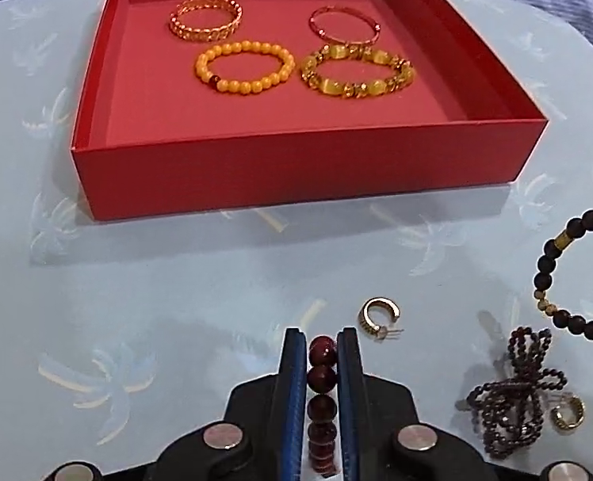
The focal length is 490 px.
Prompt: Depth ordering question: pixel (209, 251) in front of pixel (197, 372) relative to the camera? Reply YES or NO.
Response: NO

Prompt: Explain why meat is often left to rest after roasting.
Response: Resting lets the juices settle back through the meat, so less runs out when it is carved.

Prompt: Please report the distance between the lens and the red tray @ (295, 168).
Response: roughly 23 centimeters

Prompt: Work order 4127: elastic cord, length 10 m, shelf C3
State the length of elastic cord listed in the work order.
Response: The listed length of elastic cord is 10 m.

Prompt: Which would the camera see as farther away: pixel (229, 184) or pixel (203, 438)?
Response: pixel (229, 184)

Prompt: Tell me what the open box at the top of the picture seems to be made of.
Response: It seems to be made of stiff cardboard.

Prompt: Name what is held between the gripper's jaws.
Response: A string of dark red beads

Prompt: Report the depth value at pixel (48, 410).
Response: roughly 17 centimeters

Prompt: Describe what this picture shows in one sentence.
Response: A gripper holds a string of dark red beads over a pale, patterned surface, with bracelets in a red box and other beaded jewellery and gold-coloured hoops lying nearby.

